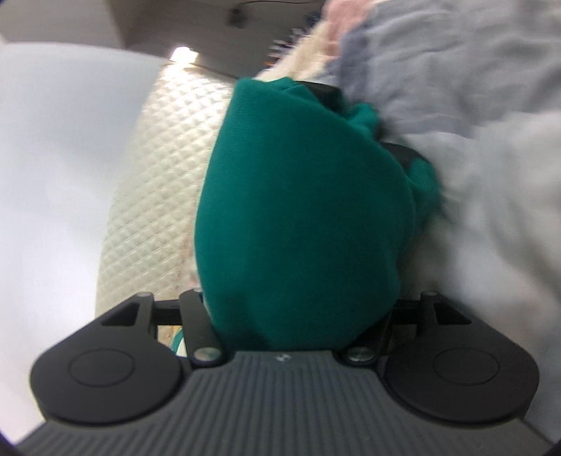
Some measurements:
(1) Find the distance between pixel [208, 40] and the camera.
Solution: 95.0 cm.
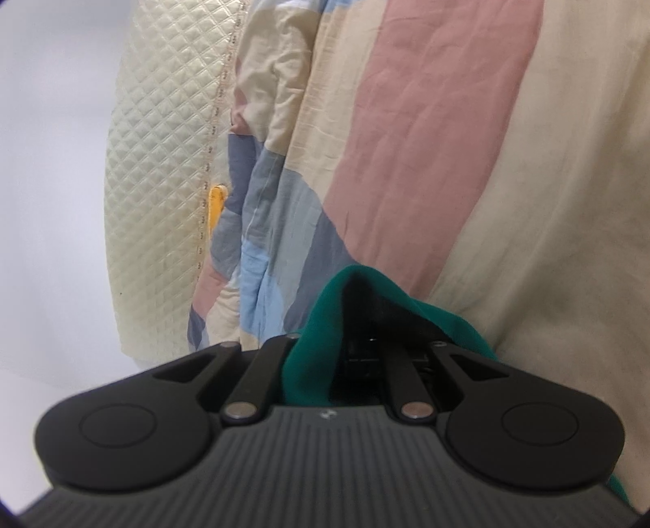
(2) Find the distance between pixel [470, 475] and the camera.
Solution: 3.6 cm.
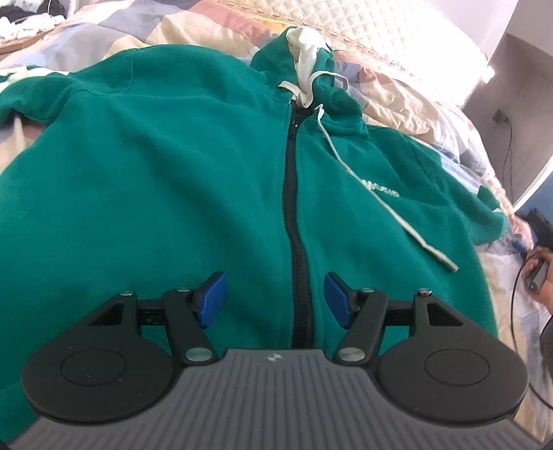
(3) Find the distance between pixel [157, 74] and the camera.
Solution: 31.1 cm.
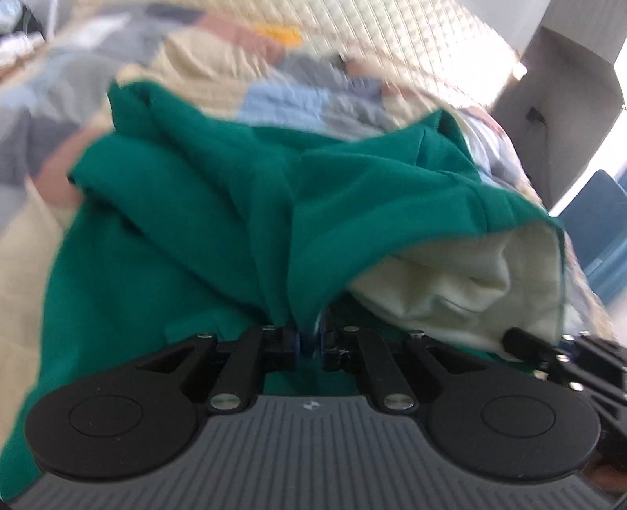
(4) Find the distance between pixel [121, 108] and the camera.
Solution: 25.1 cm.
